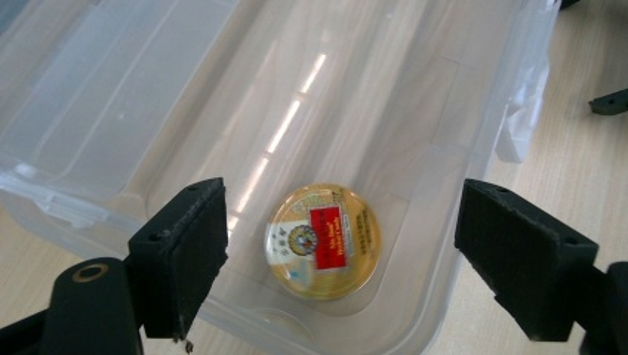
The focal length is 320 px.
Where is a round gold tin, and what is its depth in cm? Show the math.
Pixel: (323, 241)
Endpoints: (322, 184), (322, 299)
Apparent size = 299 − 184 = 115 px
Actual size ≈ 7.0 cm
Depth = focal length × actual size / apparent size = 320 × 7.0 / 115 = 19.5 cm
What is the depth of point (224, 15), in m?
0.278
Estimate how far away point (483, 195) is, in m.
0.087
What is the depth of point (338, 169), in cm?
23.5
